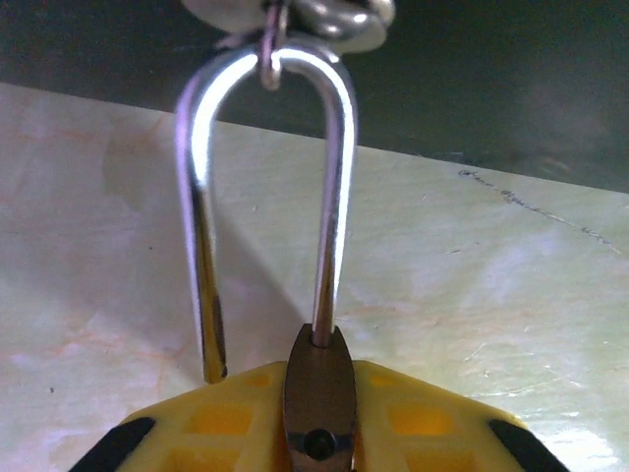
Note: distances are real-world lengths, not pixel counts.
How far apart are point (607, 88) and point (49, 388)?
162 millimetres

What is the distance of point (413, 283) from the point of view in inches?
3.72

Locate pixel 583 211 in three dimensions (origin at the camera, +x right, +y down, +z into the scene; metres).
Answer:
(0.064, -0.006, 0.091)

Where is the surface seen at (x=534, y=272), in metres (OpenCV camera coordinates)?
(0.053, 0.009, 0.092)

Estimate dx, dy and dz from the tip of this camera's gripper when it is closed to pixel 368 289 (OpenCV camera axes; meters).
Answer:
(0.012, -0.016, 0.000)

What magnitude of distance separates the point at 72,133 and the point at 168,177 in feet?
0.103

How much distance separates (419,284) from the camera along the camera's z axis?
0.094 m

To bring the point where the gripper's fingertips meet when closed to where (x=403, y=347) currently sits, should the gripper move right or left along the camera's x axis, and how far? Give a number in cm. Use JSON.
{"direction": "right", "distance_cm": 2.1}

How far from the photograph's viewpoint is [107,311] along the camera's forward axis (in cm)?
10.3

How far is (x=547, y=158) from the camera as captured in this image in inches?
3.64

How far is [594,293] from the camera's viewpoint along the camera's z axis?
0.295 feet

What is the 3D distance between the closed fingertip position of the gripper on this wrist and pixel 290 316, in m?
0.012

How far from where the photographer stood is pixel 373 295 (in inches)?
3.76

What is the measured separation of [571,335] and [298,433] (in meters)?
0.069

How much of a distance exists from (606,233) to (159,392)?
118mm

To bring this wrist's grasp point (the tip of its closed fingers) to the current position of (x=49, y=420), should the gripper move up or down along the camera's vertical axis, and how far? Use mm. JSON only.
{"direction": "down", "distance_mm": 20}

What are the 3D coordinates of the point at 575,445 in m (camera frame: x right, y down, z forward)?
(0.061, 0.049, 0.089)

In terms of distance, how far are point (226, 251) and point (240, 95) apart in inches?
1.59

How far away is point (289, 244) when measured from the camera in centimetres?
9.8

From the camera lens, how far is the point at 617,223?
0.296 ft

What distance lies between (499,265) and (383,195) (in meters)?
0.033

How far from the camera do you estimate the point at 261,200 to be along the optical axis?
10.0cm
